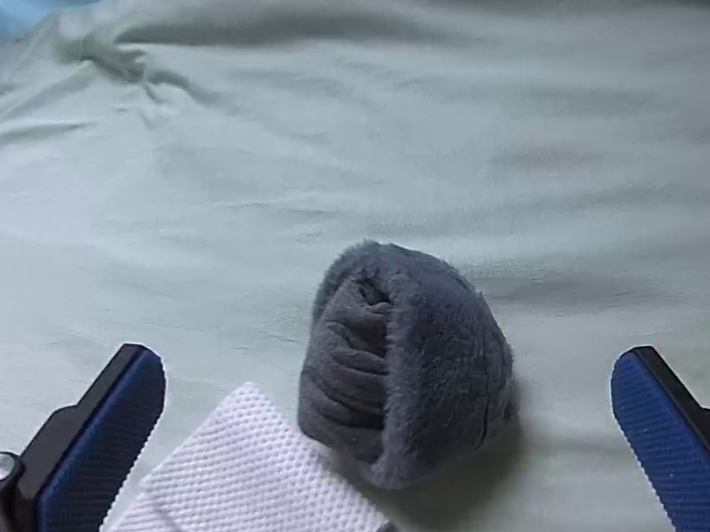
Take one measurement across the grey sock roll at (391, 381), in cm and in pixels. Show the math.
Physical span ≈ 8.4 cm
Endpoints: (341, 450), (465, 279)
Span in the image = √((465 - 341)² + (450 - 279)²) = 211 px
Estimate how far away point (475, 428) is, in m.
0.198
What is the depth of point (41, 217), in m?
0.349
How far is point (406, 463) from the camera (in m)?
0.180
